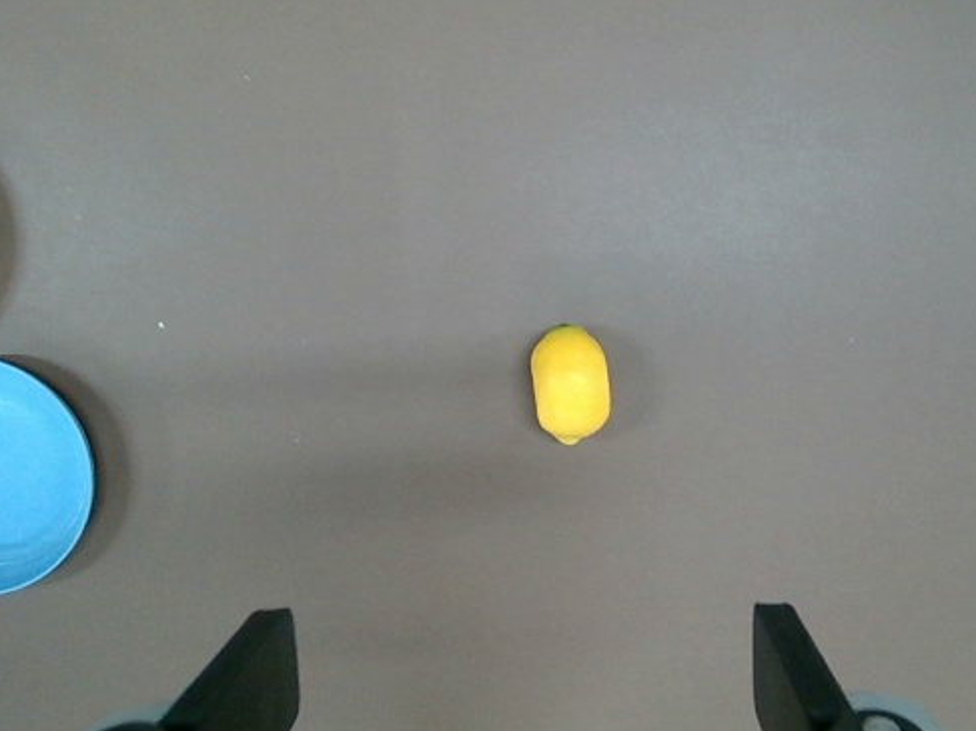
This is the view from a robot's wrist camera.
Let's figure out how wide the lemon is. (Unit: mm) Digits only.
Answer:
57
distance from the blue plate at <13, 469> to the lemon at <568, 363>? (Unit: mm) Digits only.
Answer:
469
